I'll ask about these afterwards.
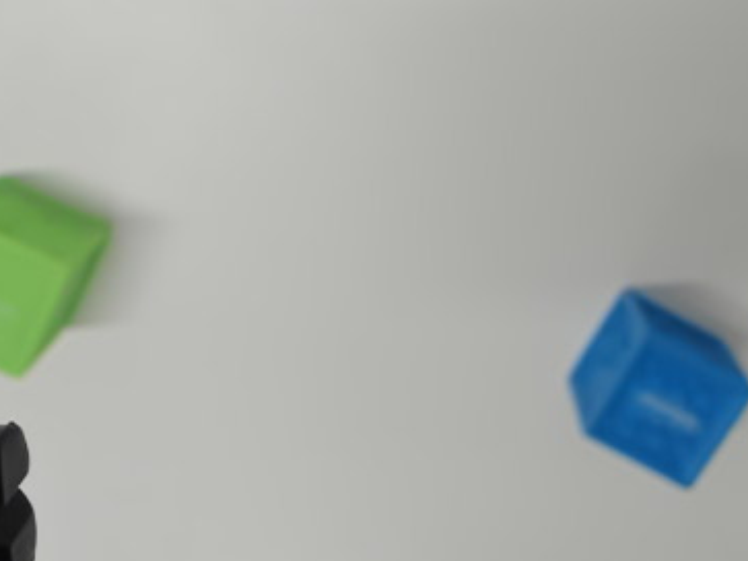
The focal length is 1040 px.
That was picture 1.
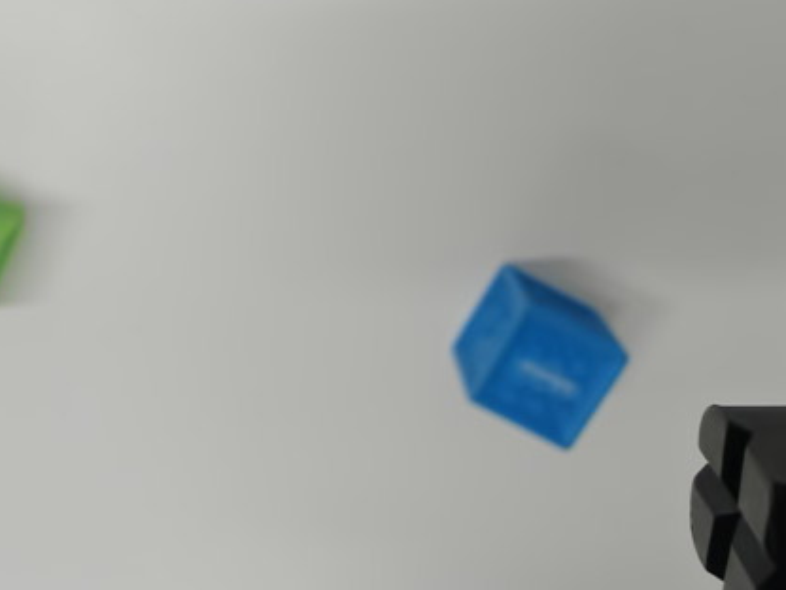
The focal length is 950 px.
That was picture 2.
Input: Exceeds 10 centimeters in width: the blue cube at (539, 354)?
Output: no
